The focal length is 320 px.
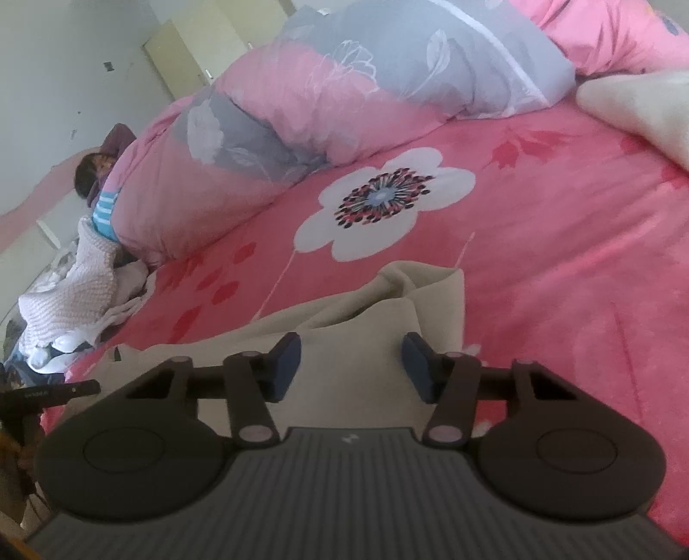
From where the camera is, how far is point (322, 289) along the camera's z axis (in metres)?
0.312

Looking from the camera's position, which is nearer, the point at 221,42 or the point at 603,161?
the point at 603,161

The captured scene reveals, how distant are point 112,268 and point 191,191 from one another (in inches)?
10.69

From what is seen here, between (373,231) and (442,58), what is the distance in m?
0.262

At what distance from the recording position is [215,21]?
154.6 cm

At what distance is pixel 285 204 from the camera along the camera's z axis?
0.549m

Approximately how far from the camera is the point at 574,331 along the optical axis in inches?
5.72

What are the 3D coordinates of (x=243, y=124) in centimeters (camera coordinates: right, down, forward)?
(-18.4, -24.9, 49.4)

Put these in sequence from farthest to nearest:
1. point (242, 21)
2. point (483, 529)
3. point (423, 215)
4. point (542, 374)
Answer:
point (242, 21), point (423, 215), point (542, 374), point (483, 529)

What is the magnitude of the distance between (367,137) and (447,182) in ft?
0.596

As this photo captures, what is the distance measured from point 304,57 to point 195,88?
200.5cm

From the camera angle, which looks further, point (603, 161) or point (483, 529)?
point (603, 161)

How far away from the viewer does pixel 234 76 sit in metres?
0.470

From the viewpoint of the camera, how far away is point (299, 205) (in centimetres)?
51.9

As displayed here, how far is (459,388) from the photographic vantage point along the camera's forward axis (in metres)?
0.074

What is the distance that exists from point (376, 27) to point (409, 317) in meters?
0.420

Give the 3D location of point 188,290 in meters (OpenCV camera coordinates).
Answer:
(-0.273, 0.035, 0.494)

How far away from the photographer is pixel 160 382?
0.251 ft

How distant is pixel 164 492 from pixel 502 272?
0.740 ft

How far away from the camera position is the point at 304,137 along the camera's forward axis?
19.33 inches

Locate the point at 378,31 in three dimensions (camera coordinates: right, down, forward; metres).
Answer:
(0.039, -0.333, 0.360)

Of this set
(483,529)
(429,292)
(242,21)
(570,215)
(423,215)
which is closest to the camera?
(483,529)

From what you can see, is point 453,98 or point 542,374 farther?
point 453,98
